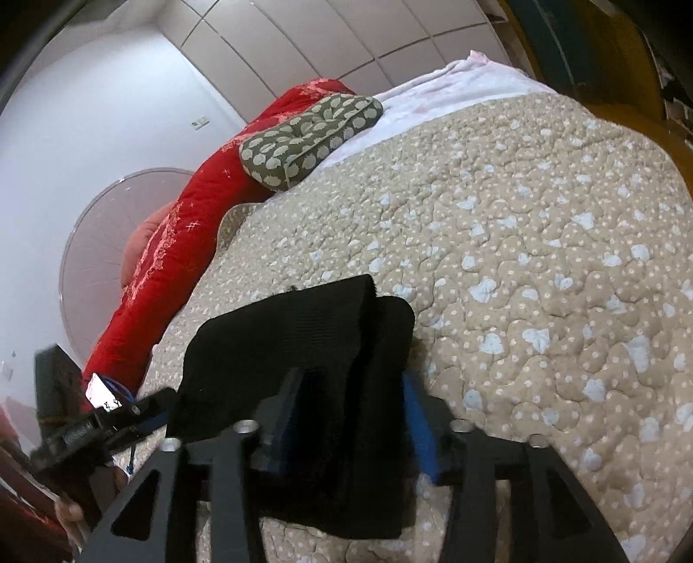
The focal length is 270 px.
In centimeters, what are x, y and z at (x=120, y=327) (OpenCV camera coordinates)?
(-51.7, 4.6, 44.2)

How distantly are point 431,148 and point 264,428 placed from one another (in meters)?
0.355

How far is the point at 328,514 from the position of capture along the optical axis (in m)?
0.091

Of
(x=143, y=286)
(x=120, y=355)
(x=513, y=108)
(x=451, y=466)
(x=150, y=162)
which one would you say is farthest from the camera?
(x=150, y=162)

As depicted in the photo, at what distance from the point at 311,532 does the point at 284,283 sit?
0.796 ft

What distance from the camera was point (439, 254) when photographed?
18.5 cm

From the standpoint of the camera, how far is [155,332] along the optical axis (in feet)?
1.609

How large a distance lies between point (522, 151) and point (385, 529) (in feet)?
1.021

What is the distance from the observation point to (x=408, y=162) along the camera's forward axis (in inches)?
12.04

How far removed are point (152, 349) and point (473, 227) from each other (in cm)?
62.8

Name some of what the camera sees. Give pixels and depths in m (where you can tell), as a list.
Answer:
- pants [303, 347]
- red bolster [173, 243]: 0.544 m
- green patterned pillow [303, 139]: 0.563 m

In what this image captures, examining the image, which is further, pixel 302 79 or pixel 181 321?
pixel 302 79

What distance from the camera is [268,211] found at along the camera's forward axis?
52.2 cm

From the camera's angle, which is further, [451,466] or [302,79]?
[302,79]

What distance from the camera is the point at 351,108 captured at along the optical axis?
0.593m

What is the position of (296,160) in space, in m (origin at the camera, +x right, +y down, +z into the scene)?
(-0.118, -0.338, 0.541)

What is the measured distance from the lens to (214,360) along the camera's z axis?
0.594 ft

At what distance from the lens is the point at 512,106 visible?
24.6cm
